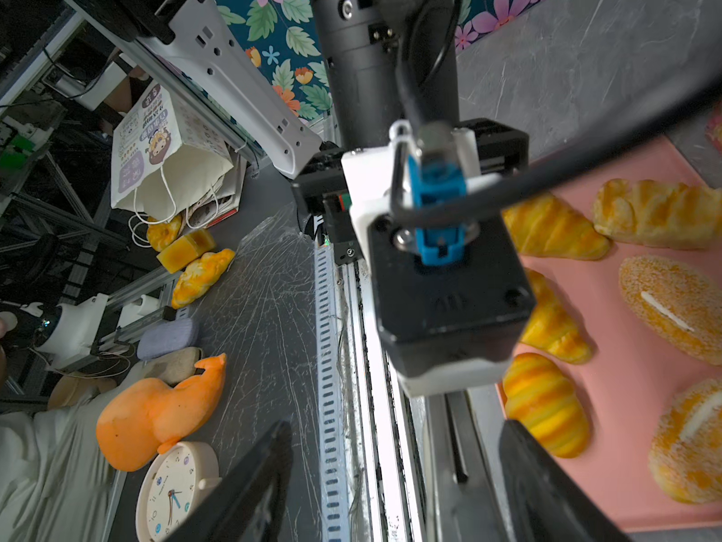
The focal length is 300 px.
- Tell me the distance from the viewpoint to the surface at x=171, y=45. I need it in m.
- Approximately 0.283 meters.
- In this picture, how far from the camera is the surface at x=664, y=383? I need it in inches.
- 10.2 inches from the camera.
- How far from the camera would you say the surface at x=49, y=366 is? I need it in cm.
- Somewhere near 87.6 centimeters.
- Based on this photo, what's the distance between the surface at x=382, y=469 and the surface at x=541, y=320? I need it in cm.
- Estimated: 25.0 centimeters.
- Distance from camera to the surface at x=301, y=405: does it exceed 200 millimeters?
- Yes.
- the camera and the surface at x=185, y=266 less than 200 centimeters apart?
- Yes.
